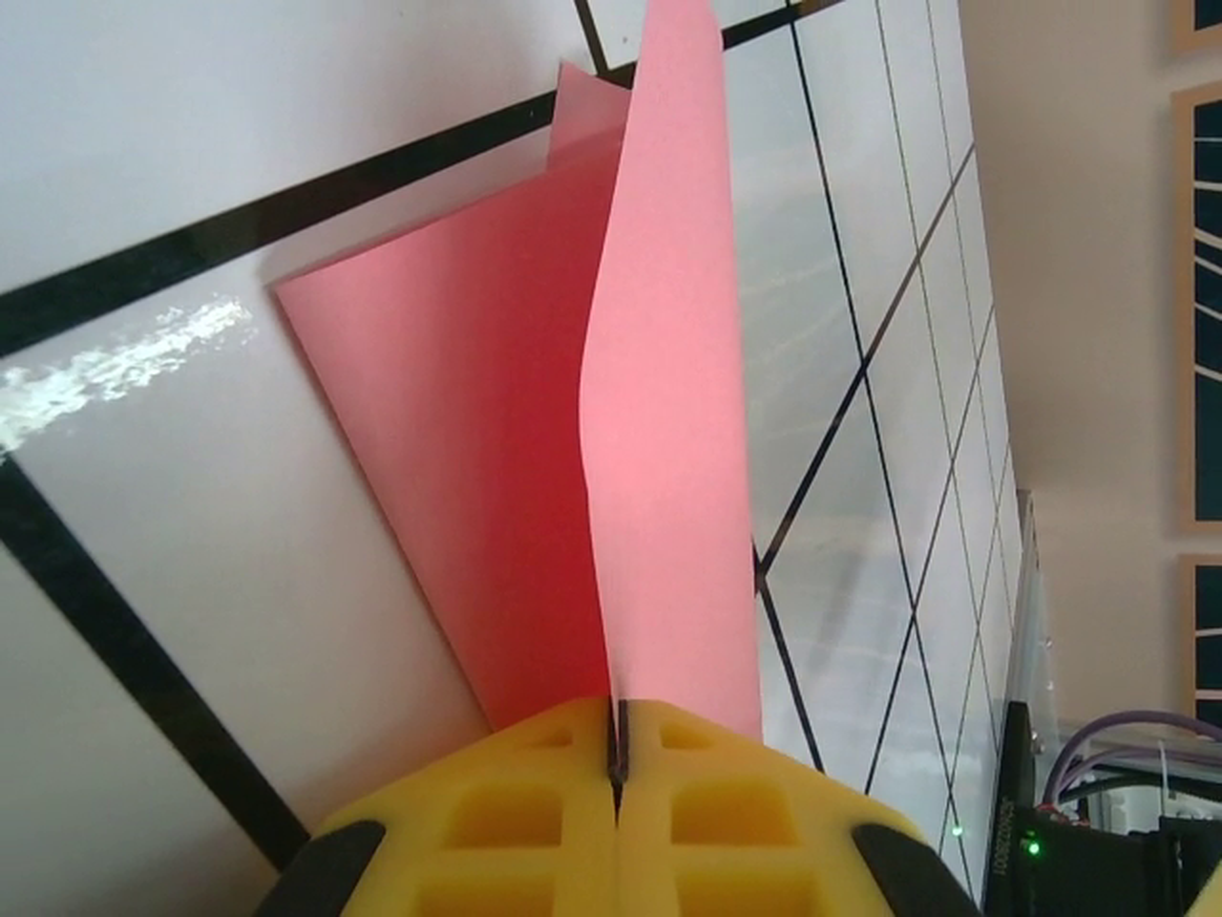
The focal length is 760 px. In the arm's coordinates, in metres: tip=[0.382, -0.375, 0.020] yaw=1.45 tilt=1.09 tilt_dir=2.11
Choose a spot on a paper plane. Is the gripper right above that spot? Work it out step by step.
Paper plane: pixel (659, 383)
Going straight down, the gripper lands at: (539, 724)
Gap right in the picture ≈ 0.009 m
Gap up in the picture ≈ 0.046 m
Picture right, in the arm's axes = (cos(yaw), sin(yaw)) = (cos(1.45), sin(1.45)) = (0.121, 0.993)
Picture up, in the arm's axes = (-sin(yaw), cos(yaw)) = (-0.993, 0.121)
Move = gap right * picture right + gap up * picture up = 0.009 * (0.121, 0.993) + 0.046 * (-0.993, 0.121) = (-0.045, 0.015) m
New position = tip + move = (0.382, -0.375) + (-0.045, 0.015) = (0.337, -0.360) m
Length of the move = sqrt((-0.045)^2 + 0.015^2) = 0.047 m
Lined up (within 0.02 m)? 0.047 >= 0.02, so no
